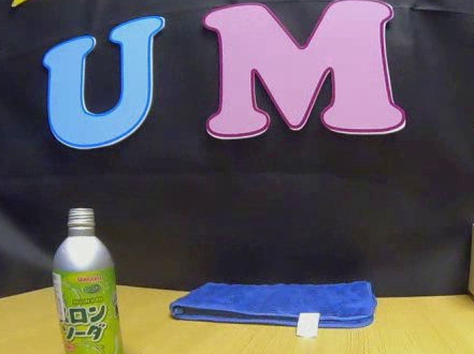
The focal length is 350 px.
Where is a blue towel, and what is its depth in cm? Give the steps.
Position in the image: (269, 305)
Endpoints: (171, 307), (375, 304)
Size in the image = sqrt((375 - 171)**2 + (307 - 304)**2) = 204 px
Actual size ~ 37.8 cm
Depth = focal length * actual size / size in the image = 350 * 37.8 / 204 = 64.9 cm
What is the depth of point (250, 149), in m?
0.68
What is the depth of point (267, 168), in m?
0.68
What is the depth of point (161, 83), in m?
0.65
